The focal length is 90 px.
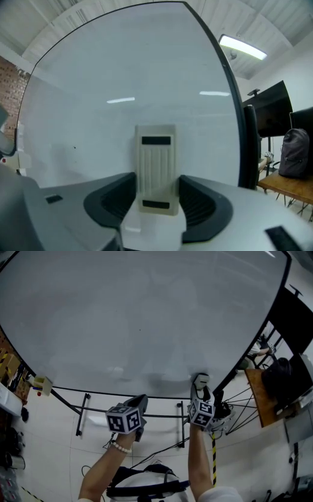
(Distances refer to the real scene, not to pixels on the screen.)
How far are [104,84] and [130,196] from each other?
191mm

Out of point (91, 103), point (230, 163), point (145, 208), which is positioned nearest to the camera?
point (145, 208)

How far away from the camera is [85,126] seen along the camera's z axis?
0.491ft

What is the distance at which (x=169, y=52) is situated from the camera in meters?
0.16

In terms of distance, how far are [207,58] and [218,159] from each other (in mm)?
193

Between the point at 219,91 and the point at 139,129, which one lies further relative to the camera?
the point at 219,91

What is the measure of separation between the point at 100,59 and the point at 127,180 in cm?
26.0

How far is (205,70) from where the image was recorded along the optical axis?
0.14 m

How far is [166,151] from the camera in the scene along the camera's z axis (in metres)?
0.09

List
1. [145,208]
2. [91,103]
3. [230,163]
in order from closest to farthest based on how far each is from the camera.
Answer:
[145,208] < [230,163] < [91,103]

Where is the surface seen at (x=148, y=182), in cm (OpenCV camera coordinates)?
(-0.9, 5.9, 8.6)

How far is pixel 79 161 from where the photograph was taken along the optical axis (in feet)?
0.46

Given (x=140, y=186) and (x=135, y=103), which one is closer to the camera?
(x=140, y=186)

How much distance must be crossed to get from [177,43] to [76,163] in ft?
1.09

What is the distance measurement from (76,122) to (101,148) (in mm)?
85

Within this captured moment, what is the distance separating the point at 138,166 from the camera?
8.9 centimetres

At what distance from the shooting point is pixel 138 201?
8.4cm

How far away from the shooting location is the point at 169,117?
13.8 centimetres

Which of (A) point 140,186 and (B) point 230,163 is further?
(B) point 230,163

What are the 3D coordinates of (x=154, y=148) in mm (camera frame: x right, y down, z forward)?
(-2, 24, 91)

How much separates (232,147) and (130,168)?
0.17 metres

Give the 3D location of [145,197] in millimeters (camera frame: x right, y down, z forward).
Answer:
(-12, 79, 84)

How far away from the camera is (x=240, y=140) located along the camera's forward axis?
122 mm
